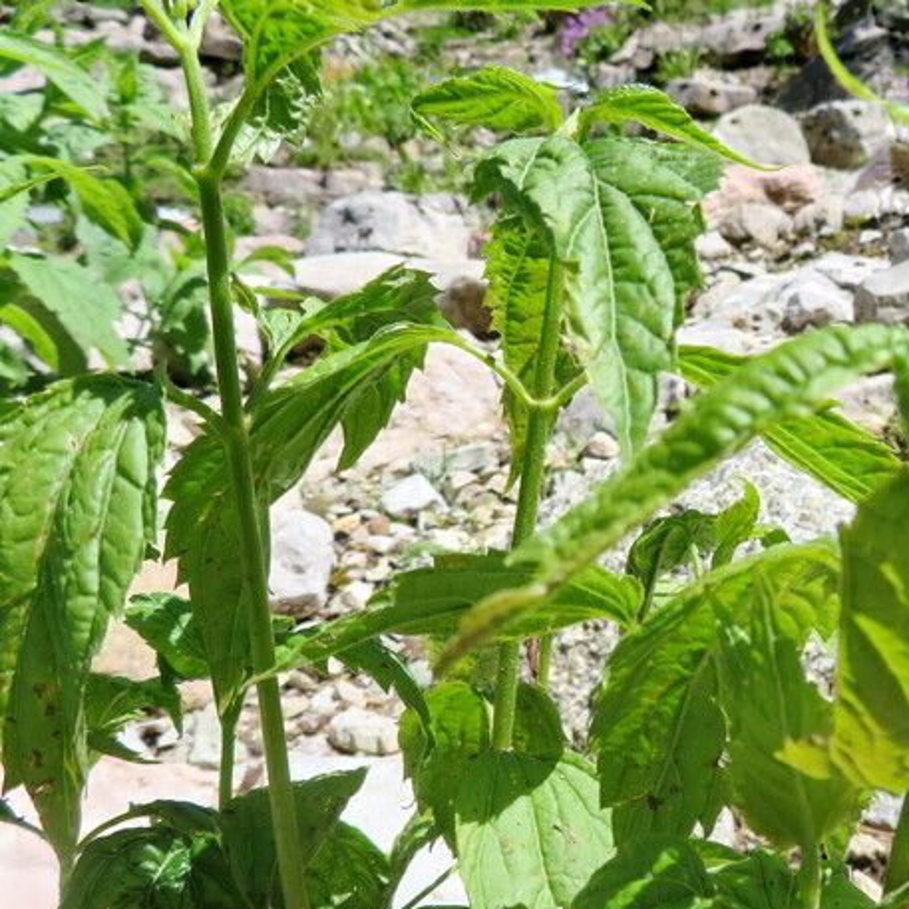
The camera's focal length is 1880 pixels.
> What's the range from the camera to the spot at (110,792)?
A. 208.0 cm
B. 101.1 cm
B.
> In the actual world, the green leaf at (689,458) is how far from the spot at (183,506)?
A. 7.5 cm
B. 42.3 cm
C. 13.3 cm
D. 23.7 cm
D.
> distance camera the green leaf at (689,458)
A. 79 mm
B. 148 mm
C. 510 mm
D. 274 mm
C.
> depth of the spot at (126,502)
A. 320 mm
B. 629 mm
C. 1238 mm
B.
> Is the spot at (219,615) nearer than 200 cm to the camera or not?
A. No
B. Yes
B.
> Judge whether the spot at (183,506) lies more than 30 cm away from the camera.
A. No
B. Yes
B.
